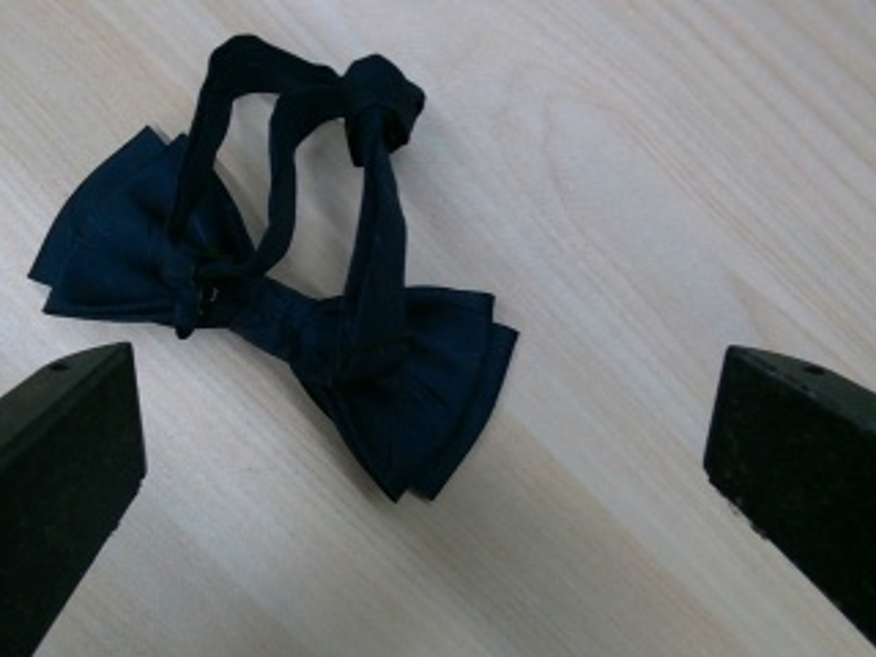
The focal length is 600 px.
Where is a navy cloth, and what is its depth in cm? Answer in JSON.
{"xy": [395, 349], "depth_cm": 13.7}
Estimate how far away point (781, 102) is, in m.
0.165
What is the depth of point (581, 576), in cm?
15.7
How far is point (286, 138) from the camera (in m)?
0.145
